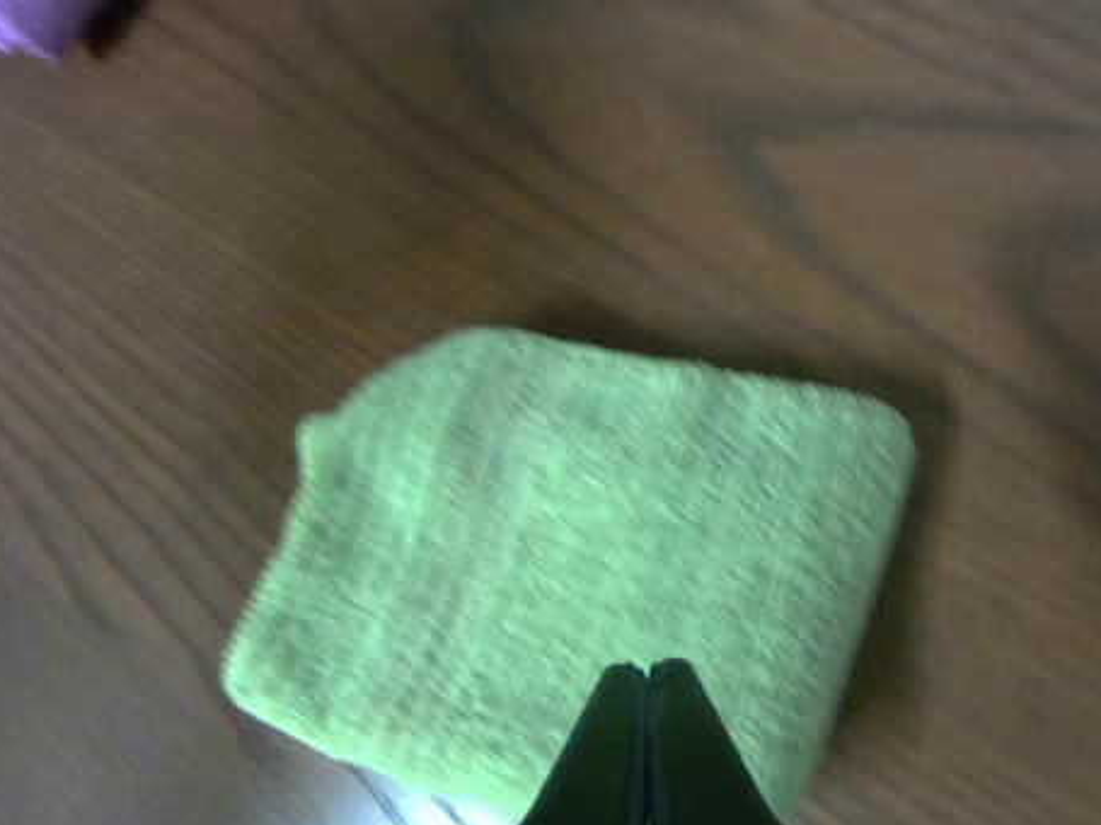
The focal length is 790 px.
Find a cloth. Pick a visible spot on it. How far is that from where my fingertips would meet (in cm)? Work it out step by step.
Where the fingertips would meet: pixel (634, 720), depth ≈ 9.5 cm
Cloth: pixel (577, 509), depth ≈ 19.7 cm
Ahead = object depth - fingertip depth = 19.7 - 9.5 = 10.2 cm
Right of the fingertips ≈ -1.5 cm
Down from the fingertips ≈ -1.5 cm
Distance = √(ahead² + right² + down²) = √(10.2² + (-1.5)² + (-1.5)²) = 10.4 cm
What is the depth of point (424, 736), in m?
0.192
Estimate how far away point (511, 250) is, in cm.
25.8
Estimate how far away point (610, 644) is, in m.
0.190
